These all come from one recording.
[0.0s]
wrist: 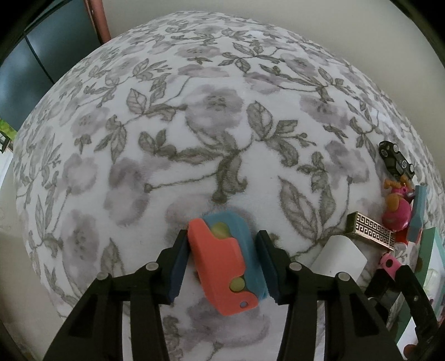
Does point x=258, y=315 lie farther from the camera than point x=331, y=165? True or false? false
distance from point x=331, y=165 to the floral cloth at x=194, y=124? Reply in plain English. Point x=331, y=165 and the floral cloth at x=194, y=124 are 14.2 cm apart.
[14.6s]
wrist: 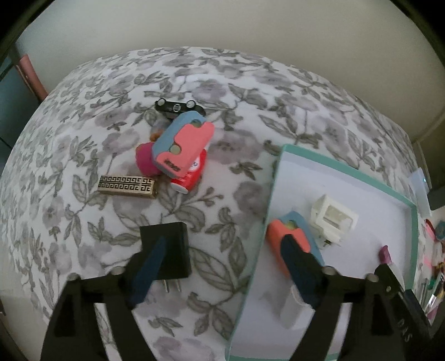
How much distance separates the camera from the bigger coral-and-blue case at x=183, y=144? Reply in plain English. The distance from the camera to the bigger coral-and-blue case at x=183, y=144 comes out to 15.6 cm.
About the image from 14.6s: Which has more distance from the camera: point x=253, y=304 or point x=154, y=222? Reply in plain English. Looking at point x=154, y=222 and point x=253, y=304, the one further back is point x=154, y=222.
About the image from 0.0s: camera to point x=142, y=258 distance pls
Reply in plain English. The camera sees point x=142, y=258 at a depth of 11.7 cm.
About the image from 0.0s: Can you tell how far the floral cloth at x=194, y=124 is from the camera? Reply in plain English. The floral cloth at x=194, y=124 appears at a camera distance of 15.4 cm.
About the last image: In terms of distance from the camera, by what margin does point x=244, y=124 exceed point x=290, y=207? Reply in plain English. The range offset of point x=244, y=124 beyond point x=290, y=207 is 4.1 cm.
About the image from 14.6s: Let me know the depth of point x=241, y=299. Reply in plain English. The camera sees point x=241, y=299 at a depth of 14.5 cm.
